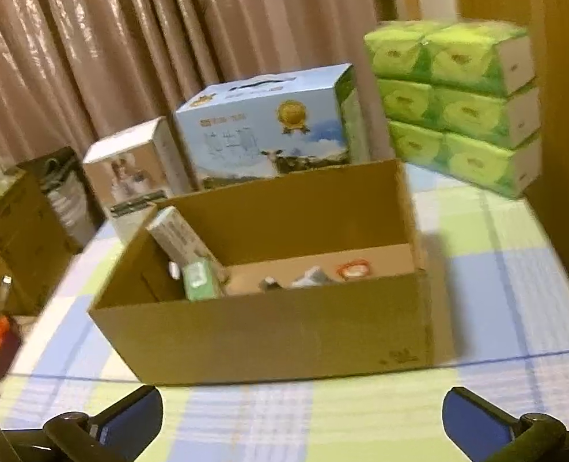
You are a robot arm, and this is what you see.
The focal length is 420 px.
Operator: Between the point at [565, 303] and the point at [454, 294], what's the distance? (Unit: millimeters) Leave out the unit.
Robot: 134
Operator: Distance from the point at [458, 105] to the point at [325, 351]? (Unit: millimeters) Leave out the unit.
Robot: 415
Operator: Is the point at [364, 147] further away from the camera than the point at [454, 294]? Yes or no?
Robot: Yes.
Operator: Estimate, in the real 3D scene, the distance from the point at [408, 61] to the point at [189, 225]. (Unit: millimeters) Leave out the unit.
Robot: 407
